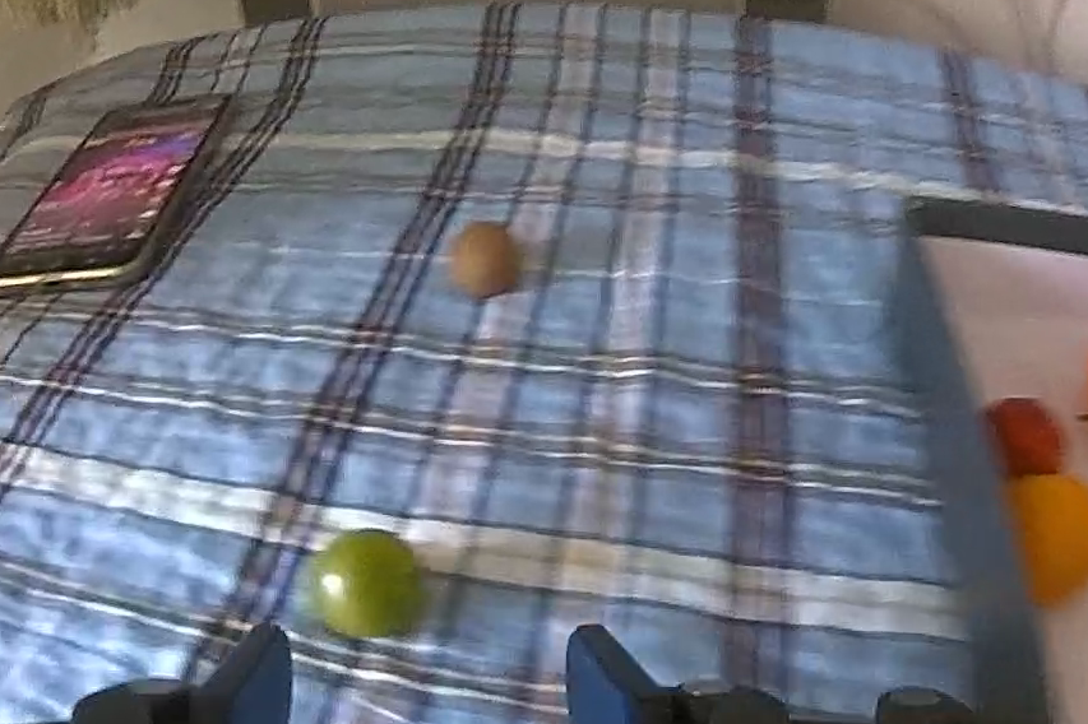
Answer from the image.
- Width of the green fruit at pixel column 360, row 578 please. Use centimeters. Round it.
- about 3 cm
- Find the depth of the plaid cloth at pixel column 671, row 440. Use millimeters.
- about 261 mm
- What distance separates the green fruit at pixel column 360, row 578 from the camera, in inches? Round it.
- about 9 in
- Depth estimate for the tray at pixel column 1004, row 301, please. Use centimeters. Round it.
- about 27 cm
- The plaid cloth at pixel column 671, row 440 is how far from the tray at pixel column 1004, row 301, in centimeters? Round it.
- about 13 cm
